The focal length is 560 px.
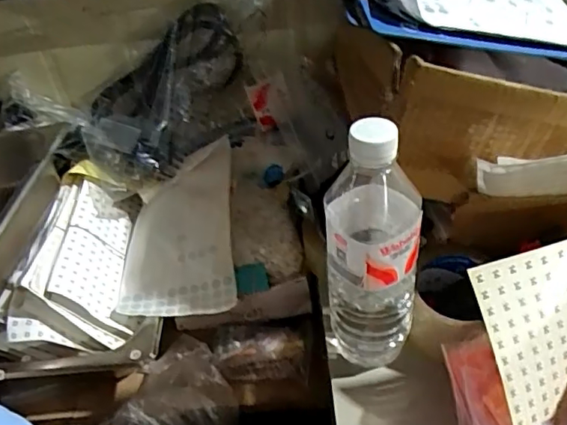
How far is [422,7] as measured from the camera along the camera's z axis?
1.397 feet

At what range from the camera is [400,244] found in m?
0.401

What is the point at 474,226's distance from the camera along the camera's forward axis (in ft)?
1.607

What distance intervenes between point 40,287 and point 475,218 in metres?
0.398

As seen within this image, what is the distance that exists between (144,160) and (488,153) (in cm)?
36.8

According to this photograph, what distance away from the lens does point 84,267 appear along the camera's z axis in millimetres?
575

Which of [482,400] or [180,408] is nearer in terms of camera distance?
[482,400]

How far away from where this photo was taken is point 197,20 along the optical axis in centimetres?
65.2

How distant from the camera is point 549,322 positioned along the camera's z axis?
0.400 m

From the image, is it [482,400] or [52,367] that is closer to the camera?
[482,400]

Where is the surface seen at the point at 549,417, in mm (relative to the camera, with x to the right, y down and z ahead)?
(192, 149, 405)

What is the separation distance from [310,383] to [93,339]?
21.8 centimetres

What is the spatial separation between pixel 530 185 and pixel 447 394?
0.606 ft

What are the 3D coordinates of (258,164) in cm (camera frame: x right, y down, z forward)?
(-2.9, -5.6, 66.5)

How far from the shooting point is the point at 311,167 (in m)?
0.625

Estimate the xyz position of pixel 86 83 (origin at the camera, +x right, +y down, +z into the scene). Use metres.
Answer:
(-0.254, -0.167, 0.727)

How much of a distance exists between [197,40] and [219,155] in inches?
5.31

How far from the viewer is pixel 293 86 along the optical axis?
0.656 metres

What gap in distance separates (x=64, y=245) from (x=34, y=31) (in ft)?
0.980

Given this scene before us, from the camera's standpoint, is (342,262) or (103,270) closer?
(342,262)

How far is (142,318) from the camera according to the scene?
1.853 feet

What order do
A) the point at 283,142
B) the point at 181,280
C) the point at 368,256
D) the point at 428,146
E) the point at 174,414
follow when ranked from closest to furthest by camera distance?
the point at 368,256 → the point at 428,146 → the point at 174,414 → the point at 181,280 → the point at 283,142

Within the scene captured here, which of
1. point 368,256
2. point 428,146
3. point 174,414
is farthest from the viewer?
point 174,414
